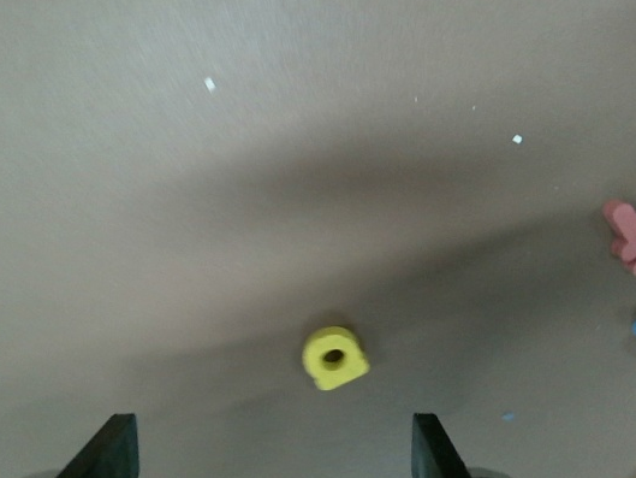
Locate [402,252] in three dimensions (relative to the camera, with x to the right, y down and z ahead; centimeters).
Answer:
(3.6, 0.6, 19.9)

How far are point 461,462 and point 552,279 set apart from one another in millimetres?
116

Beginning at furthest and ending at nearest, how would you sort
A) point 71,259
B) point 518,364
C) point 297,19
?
point 518,364 > point 71,259 > point 297,19

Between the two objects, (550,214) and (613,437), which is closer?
(550,214)

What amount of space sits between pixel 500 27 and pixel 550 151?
0.172 feet

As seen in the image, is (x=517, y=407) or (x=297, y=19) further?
(x=517, y=407)

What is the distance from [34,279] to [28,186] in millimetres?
41

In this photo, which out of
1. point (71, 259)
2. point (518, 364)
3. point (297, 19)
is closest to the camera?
point (297, 19)

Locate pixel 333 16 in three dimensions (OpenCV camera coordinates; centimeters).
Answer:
(0.6, -8.3, 17.4)

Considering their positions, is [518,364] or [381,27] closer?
[381,27]

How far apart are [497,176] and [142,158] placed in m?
0.144

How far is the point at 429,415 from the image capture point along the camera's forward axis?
0.470 feet

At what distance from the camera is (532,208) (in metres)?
0.196

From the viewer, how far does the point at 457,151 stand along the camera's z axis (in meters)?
0.189

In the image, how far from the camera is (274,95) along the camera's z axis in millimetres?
181

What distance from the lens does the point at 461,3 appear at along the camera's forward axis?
17.5 centimetres

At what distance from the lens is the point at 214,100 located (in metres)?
0.180

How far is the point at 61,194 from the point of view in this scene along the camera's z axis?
18.7 centimetres

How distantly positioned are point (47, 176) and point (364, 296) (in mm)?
141

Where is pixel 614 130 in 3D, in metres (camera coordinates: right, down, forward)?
(0.119, -0.043, 0.189)

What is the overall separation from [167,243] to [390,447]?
0.142 m

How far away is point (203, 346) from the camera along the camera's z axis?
0.679ft

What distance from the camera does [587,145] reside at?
19.0 cm
